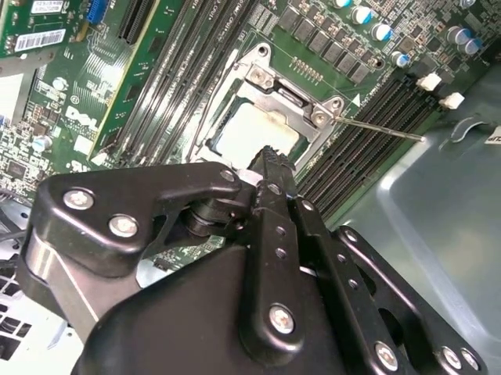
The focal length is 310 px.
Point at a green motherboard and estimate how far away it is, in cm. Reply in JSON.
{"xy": [152, 82], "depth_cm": 18.3}
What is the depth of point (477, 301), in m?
0.13
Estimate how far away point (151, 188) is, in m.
0.09
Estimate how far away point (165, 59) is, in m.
0.18
